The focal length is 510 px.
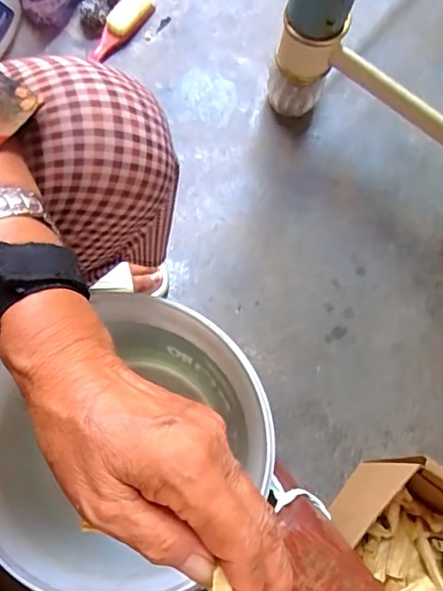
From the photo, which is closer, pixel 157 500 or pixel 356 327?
pixel 157 500

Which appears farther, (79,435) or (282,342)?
(282,342)

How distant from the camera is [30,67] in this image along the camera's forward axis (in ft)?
1.008

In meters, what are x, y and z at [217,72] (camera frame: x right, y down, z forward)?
(-0.011, -0.330, 0.817)

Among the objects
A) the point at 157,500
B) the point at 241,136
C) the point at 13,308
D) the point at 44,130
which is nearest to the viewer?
the point at 157,500

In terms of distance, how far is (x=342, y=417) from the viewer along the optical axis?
66.0 centimetres

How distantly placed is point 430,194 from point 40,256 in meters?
0.674

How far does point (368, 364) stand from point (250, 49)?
0.501 metres

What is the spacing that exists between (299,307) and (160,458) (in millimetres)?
551

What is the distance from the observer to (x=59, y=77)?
0.299 metres

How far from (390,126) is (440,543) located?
0.576 metres

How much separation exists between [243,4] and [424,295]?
1.688ft

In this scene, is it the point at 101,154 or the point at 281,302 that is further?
the point at 281,302

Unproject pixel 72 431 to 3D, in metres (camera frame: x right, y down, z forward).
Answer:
(-0.062, 0.057, 0.201)

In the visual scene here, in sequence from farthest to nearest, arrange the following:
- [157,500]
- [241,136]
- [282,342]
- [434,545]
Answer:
[241,136] > [282,342] > [434,545] > [157,500]

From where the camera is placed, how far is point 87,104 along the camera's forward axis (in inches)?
11.62

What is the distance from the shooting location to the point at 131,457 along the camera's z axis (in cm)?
19.2

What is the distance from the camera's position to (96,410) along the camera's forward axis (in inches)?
7.99

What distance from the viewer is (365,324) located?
0.720 meters

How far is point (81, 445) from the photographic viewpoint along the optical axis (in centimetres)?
19.8

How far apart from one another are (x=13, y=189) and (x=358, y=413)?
54.0 cm

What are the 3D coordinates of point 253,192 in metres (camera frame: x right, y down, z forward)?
(0.043, -0.145, 0.772)

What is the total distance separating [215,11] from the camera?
0.825 metres
